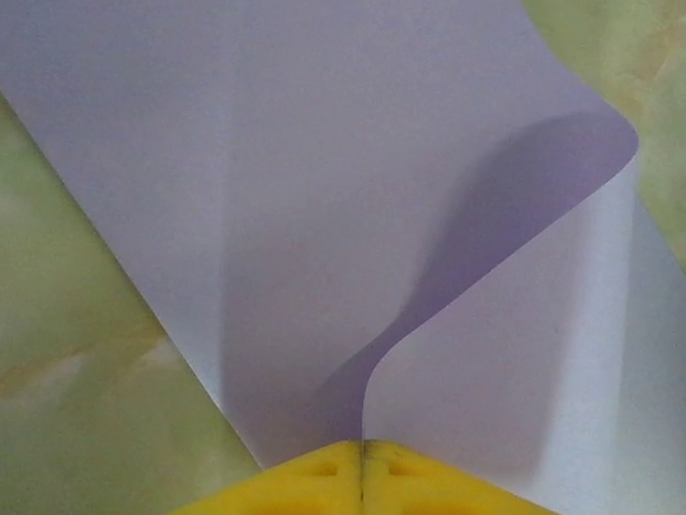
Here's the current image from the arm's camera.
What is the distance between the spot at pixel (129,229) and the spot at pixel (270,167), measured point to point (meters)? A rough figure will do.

0.03 m

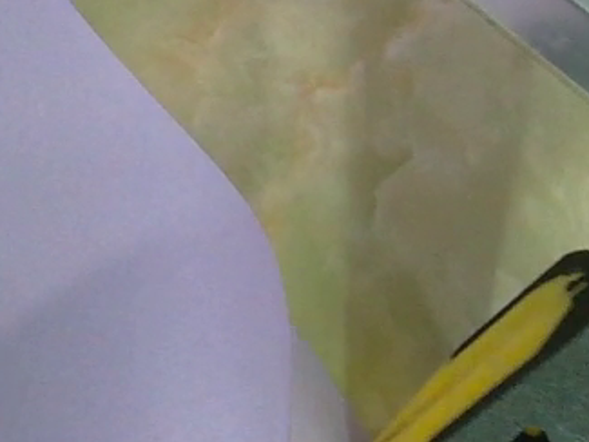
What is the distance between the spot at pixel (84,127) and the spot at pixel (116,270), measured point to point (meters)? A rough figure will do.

0.03 m

